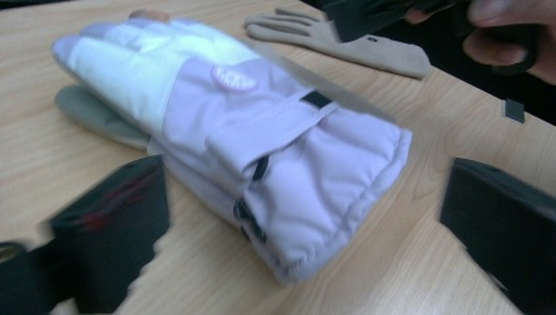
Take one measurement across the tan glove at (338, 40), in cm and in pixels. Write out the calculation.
Real size ≈ 25.1 cm
Endpoints: (247, 18), (429, 63)
Apparent size = √((429 − 247)² + (63 − 18)²) = 187 px
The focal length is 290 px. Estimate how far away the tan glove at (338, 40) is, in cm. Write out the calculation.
Depth = focal length × real size ÷ apparent size = 290 × 25.1 ÷ 187 = 38.9 cm
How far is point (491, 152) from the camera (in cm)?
28.3
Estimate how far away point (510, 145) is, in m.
0.296
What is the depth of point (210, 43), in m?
0.209
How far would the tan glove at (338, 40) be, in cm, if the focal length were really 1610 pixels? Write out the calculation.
Depth = focal length × real size ÷ apparent size = 1610 × 25.1 ÷ 187 = 216.1 cm
